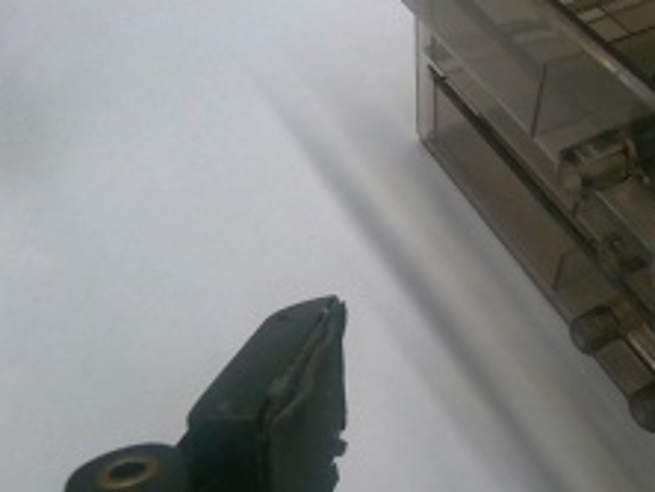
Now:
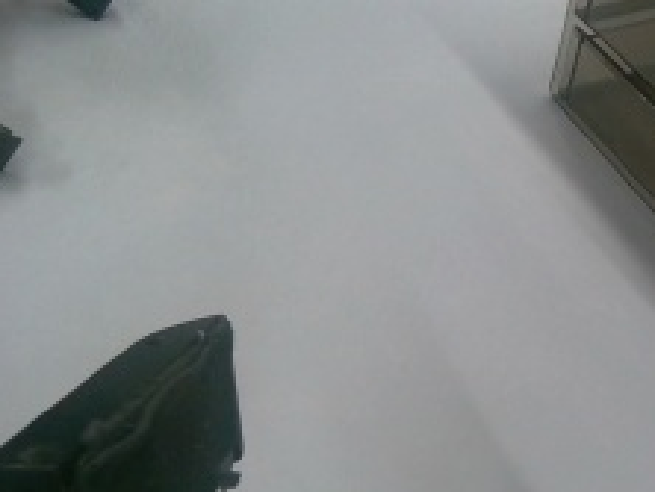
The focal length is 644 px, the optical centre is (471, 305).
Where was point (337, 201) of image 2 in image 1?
[165, 292]
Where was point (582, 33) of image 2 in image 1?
[435, 74]
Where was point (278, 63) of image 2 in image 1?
[116, 124]
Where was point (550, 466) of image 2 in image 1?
out of view
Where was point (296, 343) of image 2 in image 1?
hidden
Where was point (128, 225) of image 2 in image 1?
out of view
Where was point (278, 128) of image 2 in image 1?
[107, 205]
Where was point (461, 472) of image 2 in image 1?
out of view
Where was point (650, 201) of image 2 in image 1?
[525, 262]
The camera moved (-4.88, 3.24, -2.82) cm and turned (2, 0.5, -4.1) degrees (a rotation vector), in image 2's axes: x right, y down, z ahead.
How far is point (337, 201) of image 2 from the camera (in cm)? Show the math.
In image 1: (165, 292)
Lens distortion: small
Corrected for the turn = (165, 292) rotated by (-2, -0.5, 4.1) degrees = (159, 292)
Parallax in x = 159 - 337 = -178 px
Pixels from centre = 159 - 471 = -312 px
Depth = (focal length · move right - pixels from centre · move ahead) / parallax = (644 · (-4.88) - (-312) · (-2.82)) / (-178) = (-3142.72 - 879.84) / (-178) = -4022.56 / (-178) = 22.6 cm
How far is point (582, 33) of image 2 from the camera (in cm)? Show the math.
In image 1: (435, 74)
Lens distortion: small
Corrected for the turn = (435, 74) rotated by (-2, -0.5, 4.1) degrees = (445, 97)
Parallax in x = 445 - 582 = -137 px
Pixels from centre = 445 - 471 = -26 px
Depth = (focal length · move right - pixels from centre · move ahead) / parallax = (644 · (-4.88) - (-26) · (-2.82)) / (-137) = (-3142.72 - 73.32) / (-137) = -3216.04 / (-137) = 23.5 cm
